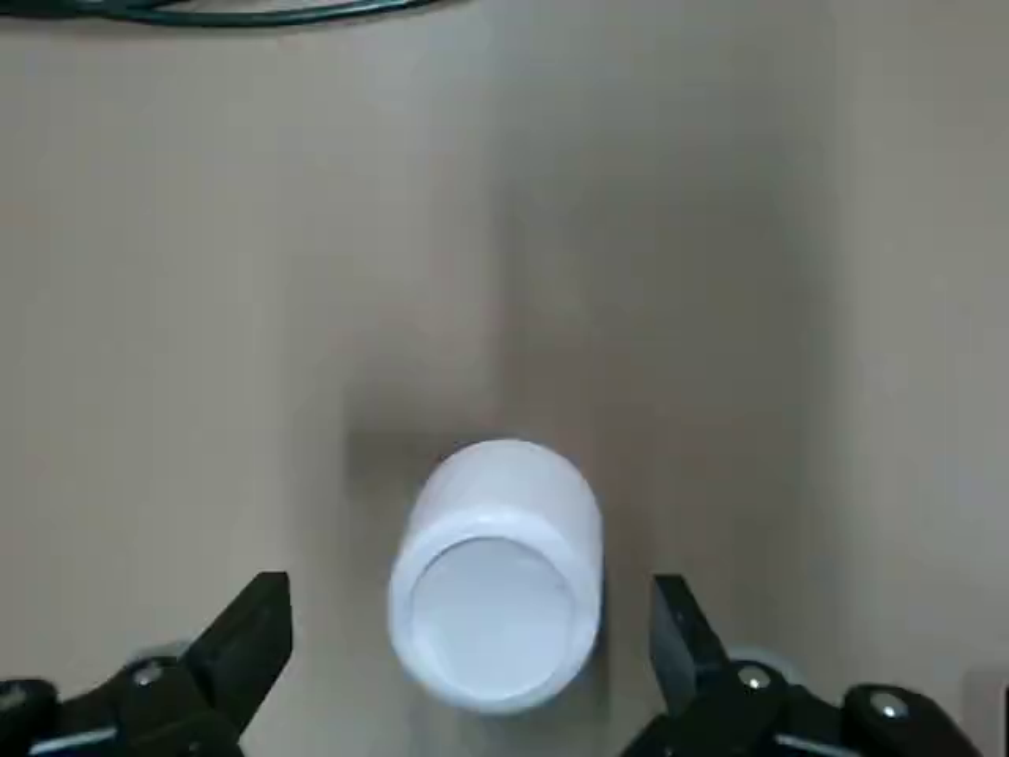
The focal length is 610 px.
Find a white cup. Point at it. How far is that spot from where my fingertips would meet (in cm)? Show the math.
Where the fingertips would meet: pixel (474, 585), depth ≈ 15.6 cm
White cup: pixel (495, 587), depth ≈ 15.7 cm
Forward = object depth - fingertip depth = 15.7 - 15.6 = 0.1 cm
Right of the fingertips ≈ 0.5 cm
Down from the fingertips ≈ 0.1 cm
Straight-line distance = sqrt(forward^2 + right^2 + down^2) = sqrt(0.1^2 + 0.5^2 + 0.1^2) = 0.5 cm
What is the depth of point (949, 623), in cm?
23.4
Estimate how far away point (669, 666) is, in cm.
12.0
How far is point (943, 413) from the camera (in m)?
0.233
